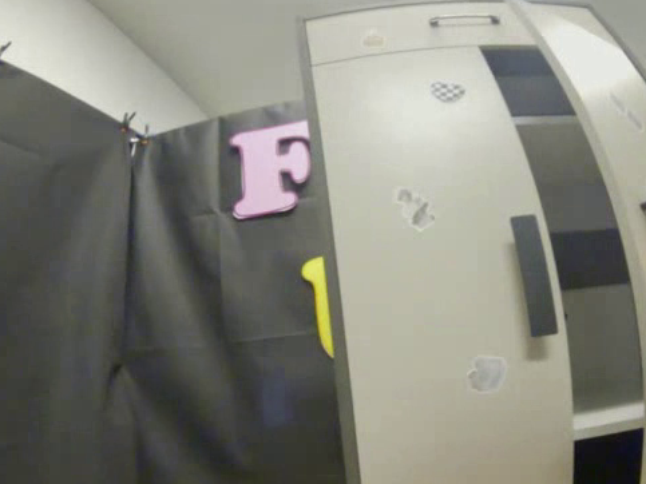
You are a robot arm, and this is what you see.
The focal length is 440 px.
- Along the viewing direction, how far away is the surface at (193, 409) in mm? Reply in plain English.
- The camera depth at the surface at (193, 409) is 1036 mm.
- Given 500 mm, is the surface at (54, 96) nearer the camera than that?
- no
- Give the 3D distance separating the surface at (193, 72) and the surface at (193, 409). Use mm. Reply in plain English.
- The real-world distance between the surface at (193, 72) and the surface at (193, 409) is approximately 2674 mm.
